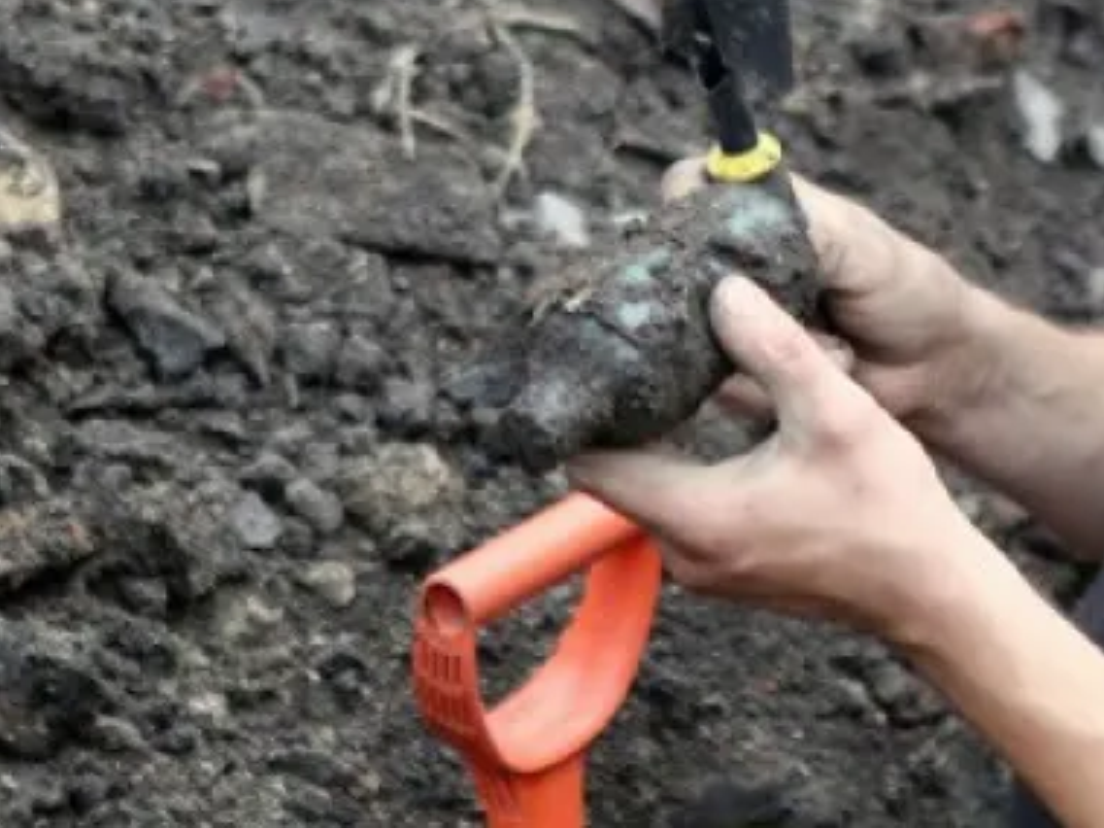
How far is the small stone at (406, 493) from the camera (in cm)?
609.4
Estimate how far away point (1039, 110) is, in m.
7.86
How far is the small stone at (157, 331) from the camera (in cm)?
606.6
